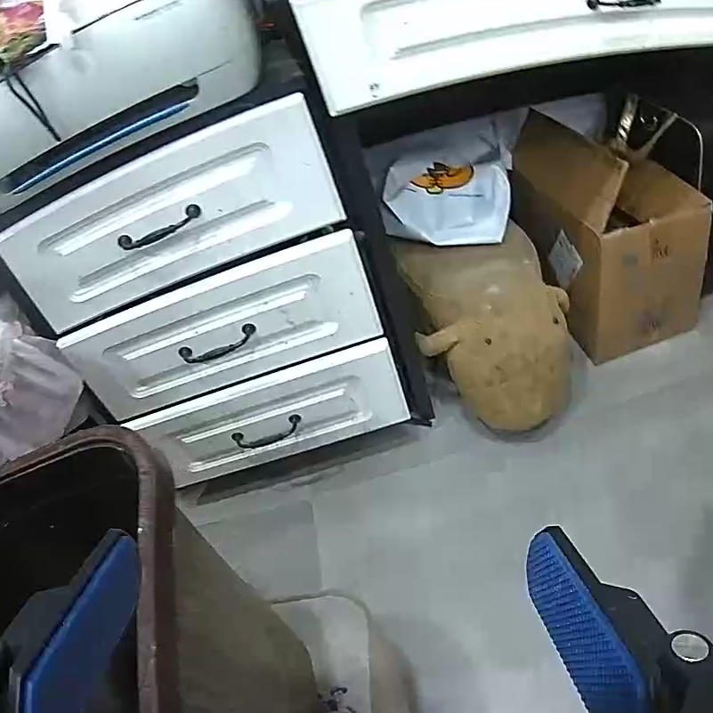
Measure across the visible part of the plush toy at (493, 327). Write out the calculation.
Real span ~ 29.6 cm
Edges: (472, 246), (521, 430)
Span in the image = sqrt((521 - 472)**2 + (430 - 246)**2) = 190 px
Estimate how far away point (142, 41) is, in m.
0.427
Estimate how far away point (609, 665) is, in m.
0.072
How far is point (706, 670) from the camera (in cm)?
6.1
